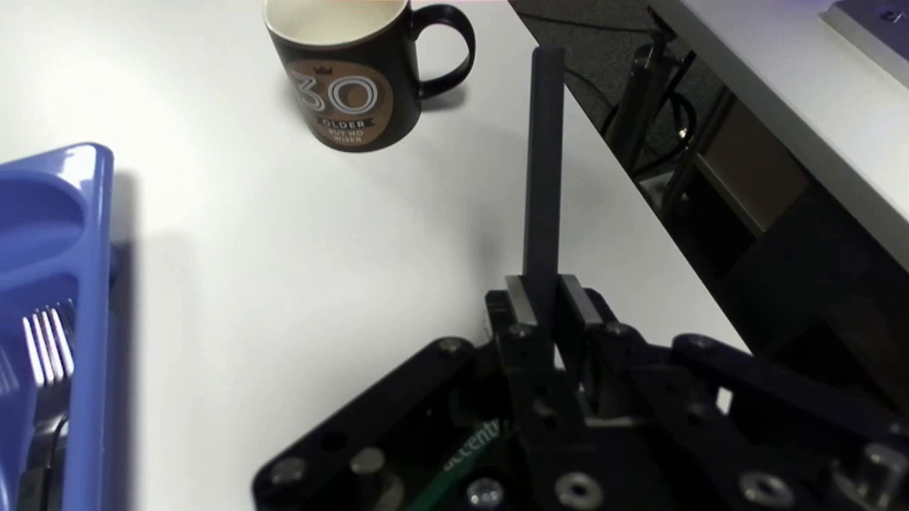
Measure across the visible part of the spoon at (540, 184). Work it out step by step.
True size ≈ 1.2 cm
Edges: (526, 184), (561, 186)
Apparent size = √((561 - 526)² + (186 - 184)²) = 35 px
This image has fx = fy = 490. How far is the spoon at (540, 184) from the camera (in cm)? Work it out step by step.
Distance = focal length · true size / apparent size = 490 · 1.2 / 35 = 16.8 cm
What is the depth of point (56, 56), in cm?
43.0
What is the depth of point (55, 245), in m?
0.323
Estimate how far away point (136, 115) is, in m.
0.384
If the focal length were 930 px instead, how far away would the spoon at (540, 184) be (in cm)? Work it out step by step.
Distance = focal length · true size / apparent size = 930 · 1.2 / 35 = 31.9 cm
